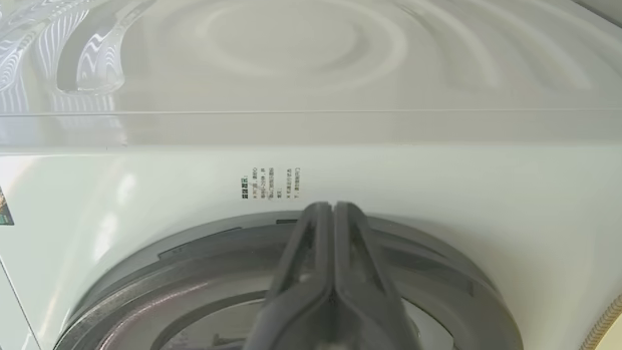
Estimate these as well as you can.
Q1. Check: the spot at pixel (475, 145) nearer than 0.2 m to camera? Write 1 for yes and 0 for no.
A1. 0

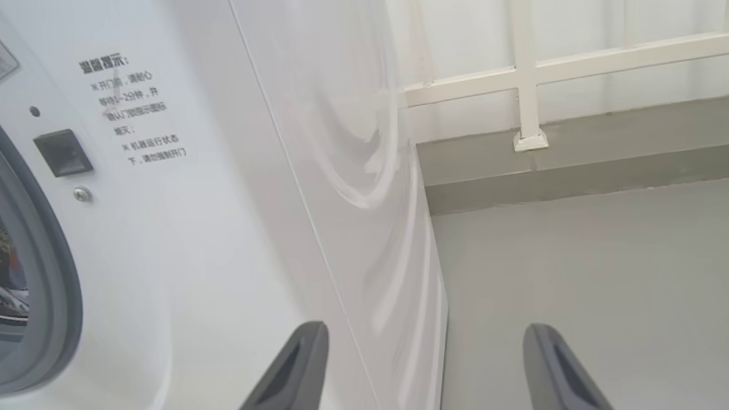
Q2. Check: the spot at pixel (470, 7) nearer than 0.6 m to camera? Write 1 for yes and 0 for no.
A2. 0

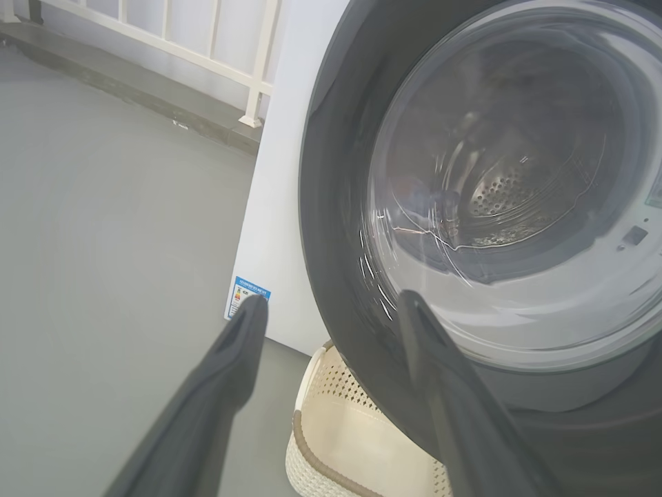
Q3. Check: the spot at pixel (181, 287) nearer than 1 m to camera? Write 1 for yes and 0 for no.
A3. 1

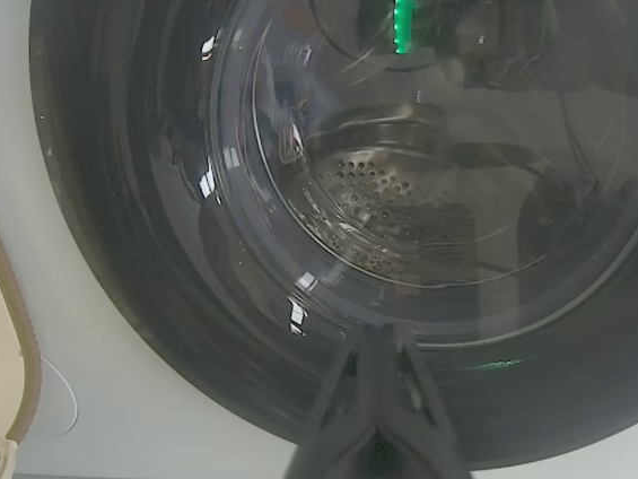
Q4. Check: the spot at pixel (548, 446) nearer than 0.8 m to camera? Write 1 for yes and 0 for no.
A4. 1

